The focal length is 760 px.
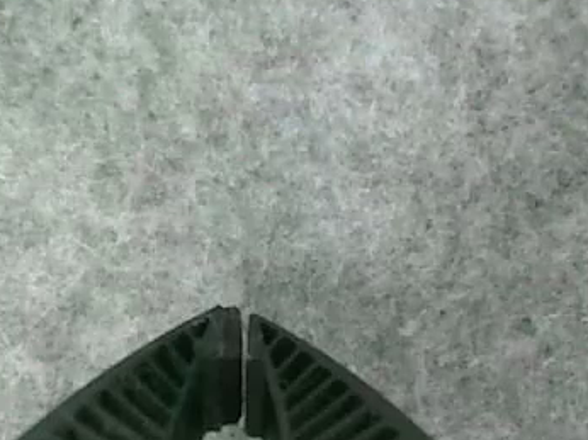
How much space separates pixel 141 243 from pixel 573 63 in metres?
0.086

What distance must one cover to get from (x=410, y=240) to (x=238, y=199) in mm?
32

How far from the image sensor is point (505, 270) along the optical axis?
0.459ft

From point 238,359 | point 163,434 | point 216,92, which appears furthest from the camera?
point 216,92

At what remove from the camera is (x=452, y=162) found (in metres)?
0.141

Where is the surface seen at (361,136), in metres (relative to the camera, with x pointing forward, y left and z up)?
(0.141, -0.012, 0.015)

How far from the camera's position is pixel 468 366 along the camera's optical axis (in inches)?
5.45

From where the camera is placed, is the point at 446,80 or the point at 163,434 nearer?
the point at 163,434

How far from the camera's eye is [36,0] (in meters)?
0.140

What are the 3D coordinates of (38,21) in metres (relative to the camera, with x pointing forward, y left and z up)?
(0.140, 0.047, 0.036)

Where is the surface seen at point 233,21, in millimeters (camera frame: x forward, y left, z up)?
(141, 11, 37)

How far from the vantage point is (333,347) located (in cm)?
13.8

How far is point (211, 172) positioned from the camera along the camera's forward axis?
0.139 m

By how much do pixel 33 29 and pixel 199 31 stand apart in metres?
0.030

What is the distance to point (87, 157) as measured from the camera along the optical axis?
138 millimetres

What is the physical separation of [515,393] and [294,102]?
6.6 centimetres

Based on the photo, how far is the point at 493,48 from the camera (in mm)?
143

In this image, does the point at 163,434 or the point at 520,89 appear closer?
the point at 163,434

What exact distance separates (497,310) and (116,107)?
78 millimetres

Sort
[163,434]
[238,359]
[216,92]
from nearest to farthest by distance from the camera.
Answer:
1. [163,434]
2. [238,359]
3. [216,92]

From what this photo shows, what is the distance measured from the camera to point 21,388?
0.135 meters

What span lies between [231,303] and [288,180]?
24 mm
